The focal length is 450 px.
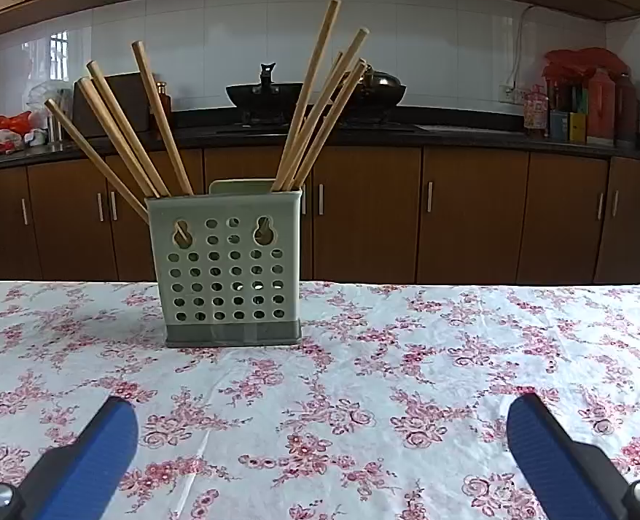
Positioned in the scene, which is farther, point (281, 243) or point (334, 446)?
point (281, 243)

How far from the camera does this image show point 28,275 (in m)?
1.624

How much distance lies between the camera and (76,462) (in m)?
0.076

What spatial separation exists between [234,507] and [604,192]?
1.818 meters

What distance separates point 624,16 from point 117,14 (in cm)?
252.4

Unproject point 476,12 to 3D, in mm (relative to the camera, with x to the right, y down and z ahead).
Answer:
(752, -1209, 1842)

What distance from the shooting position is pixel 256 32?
1875 mm

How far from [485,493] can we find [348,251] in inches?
54.74

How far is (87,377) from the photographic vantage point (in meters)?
0.344

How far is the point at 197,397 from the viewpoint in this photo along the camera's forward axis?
328mm

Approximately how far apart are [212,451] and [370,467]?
4.10 inches

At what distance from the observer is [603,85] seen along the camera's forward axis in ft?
5.149

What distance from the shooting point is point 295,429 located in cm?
29.6

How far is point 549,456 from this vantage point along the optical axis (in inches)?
3.19

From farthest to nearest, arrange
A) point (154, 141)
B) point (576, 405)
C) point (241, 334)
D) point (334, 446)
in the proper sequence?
point (154, 141) > point (241, 334) > point (576, 405) > point (334, 446)

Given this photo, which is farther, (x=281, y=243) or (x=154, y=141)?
(x=154, y=141)

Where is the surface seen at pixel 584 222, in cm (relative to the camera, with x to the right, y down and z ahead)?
(106.1, -16.1, 157.2)

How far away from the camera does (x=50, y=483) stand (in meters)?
0.068

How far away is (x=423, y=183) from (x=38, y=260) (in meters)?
1.557

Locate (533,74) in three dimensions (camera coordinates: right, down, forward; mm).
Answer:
(1062, -937, 1929)

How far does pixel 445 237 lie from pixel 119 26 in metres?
1.822

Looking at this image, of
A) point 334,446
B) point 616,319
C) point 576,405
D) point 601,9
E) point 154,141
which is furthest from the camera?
point 601,9

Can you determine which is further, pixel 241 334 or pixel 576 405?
pixel 241 334
